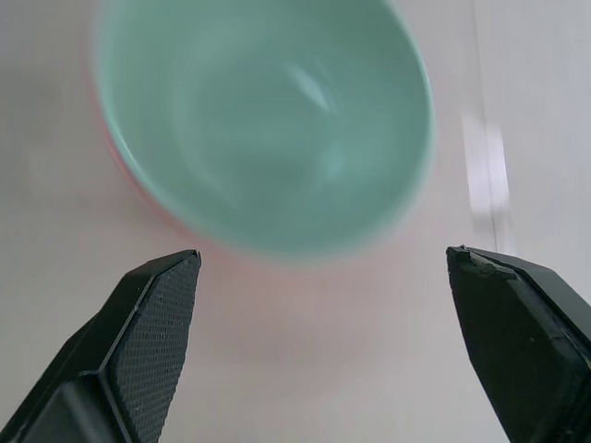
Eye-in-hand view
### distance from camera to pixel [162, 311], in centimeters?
around 7.6 cm

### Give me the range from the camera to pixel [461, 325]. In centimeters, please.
around 9.5 cm

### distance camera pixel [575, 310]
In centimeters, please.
around 6.3 cm

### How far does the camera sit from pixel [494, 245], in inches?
around 12.7 in

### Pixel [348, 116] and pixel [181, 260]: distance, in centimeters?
around 16.2 cm

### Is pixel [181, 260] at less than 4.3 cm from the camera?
no

